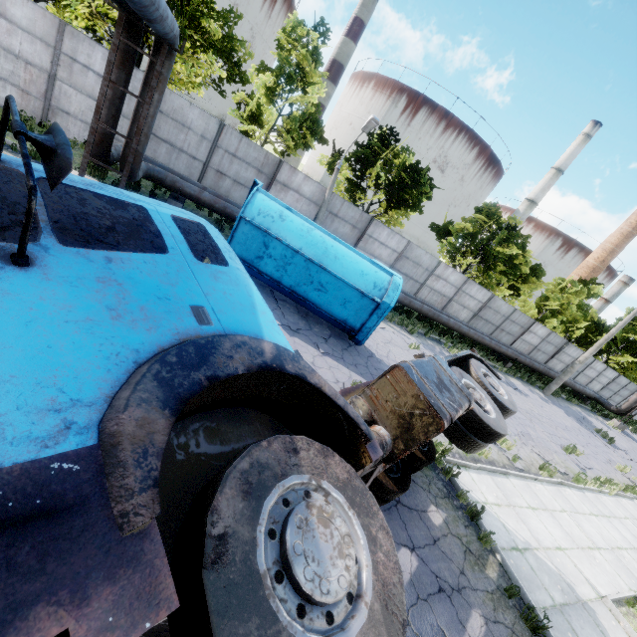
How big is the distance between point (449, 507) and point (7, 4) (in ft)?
65.8

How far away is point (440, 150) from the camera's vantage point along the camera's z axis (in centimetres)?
7888

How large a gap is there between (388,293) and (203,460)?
28.8ft

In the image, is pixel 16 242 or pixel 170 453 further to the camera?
pixel 16 242

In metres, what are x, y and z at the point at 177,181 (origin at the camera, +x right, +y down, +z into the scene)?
(-5.30, -5.15, 11.98)

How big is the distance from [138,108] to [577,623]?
15913 mm

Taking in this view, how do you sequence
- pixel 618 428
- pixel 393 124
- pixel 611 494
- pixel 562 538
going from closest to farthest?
pixel 562 538, pixel 611 494, pixel 618 428, pixel 393 124

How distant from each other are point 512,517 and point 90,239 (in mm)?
10280

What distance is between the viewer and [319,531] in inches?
66.0

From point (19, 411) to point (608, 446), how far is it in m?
28.2

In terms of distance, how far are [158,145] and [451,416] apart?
616 inches

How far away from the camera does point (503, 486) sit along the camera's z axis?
353 inches

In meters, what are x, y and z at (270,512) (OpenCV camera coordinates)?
(-0.25, 1.01, 1.66)

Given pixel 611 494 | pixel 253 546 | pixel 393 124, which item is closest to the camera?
pixel 253 546

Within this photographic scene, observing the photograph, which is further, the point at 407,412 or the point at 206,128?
the point at 206,128

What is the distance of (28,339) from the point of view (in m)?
1.37

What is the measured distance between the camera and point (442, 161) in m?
79.9

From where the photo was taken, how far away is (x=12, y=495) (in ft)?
3.35

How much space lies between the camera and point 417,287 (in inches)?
832

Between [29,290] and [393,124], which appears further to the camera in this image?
[393,124]

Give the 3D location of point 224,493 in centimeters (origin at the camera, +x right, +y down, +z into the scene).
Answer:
(-45, 84, 153)

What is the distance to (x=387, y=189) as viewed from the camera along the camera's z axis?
21.8m

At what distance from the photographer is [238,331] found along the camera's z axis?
2.29m
